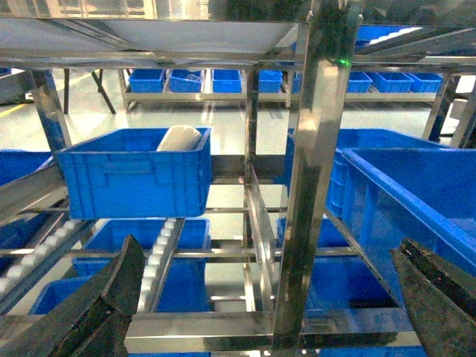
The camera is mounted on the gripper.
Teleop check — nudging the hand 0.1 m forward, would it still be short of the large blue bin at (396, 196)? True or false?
True
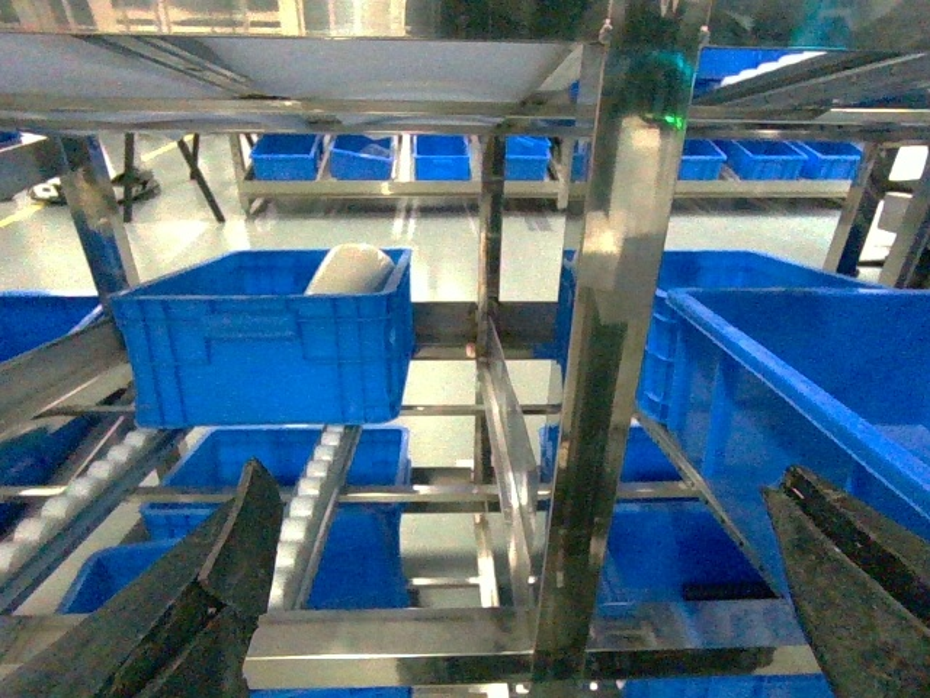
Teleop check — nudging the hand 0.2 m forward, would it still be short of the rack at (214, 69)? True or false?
True
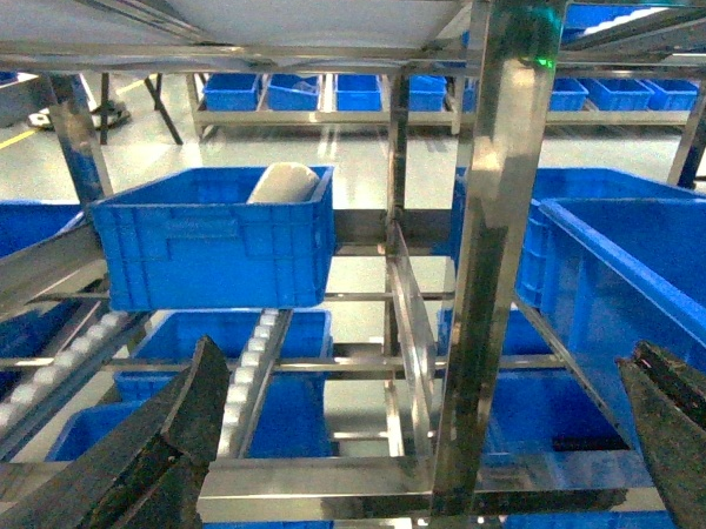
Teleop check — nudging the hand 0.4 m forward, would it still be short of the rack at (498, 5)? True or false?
False
